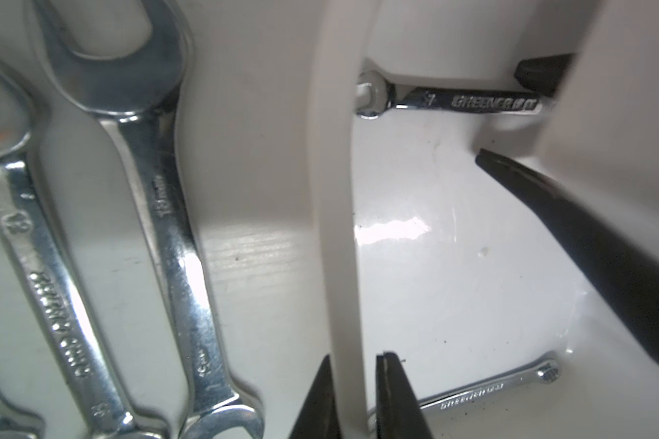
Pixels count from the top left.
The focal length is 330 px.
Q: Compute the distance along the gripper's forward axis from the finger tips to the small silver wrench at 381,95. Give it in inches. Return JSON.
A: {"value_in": 1.8}
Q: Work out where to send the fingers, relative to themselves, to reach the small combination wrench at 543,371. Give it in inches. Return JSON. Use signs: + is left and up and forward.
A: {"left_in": -4.1, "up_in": -3.7, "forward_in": 2.5}
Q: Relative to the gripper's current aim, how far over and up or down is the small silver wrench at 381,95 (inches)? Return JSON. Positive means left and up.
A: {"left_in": -0.2, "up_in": 2.4}
